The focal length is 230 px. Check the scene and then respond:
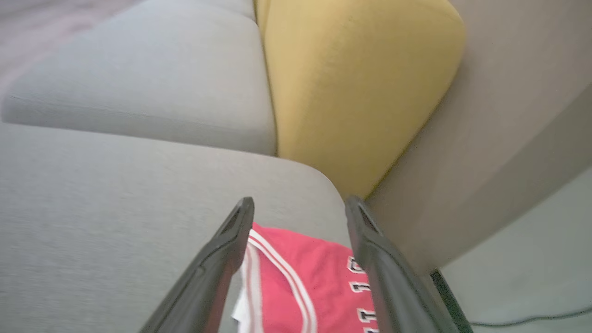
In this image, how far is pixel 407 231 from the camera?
1.869 feet

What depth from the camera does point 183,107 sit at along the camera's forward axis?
1.652ft

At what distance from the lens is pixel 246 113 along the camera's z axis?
57.2cm

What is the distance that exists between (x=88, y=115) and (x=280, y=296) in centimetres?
51.4

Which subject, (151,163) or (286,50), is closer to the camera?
(151,163)

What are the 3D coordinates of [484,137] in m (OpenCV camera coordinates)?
(0.344, -0.088, 0.408)

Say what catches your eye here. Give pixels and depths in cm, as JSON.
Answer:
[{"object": "yellow sofa backrest", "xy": [351, 87], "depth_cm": 42.7}, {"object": "beige panel", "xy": [508, 116], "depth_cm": 37.0}, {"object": "garment", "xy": [296, 286], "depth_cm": 23.9}]

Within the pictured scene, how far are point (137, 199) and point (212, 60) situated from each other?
0.579 metres

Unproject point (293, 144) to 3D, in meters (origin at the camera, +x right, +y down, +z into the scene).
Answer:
(-0.007, -0.098, 0.548)

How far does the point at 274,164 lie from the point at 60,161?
31.2 cm

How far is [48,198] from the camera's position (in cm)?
24.7

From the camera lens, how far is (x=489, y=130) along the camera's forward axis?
0.399m

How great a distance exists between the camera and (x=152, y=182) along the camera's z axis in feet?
1.027

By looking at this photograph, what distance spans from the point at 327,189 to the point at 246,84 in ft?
1.419

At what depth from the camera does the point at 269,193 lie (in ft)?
1.221

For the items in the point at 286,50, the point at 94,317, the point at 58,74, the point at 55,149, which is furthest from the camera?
the point at 286,50

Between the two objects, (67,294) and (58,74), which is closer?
(67,294)

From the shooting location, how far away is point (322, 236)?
0.342 metres
